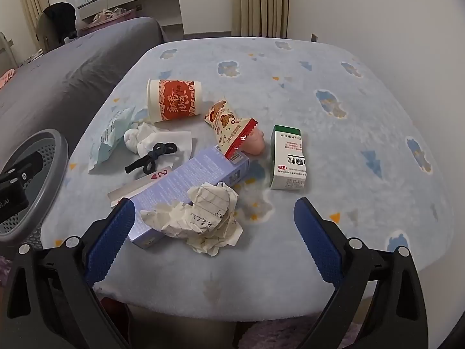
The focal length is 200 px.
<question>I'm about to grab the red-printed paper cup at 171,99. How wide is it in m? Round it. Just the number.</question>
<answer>0.08</answer>
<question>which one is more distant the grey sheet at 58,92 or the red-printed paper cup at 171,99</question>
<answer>grey sheet</answer>
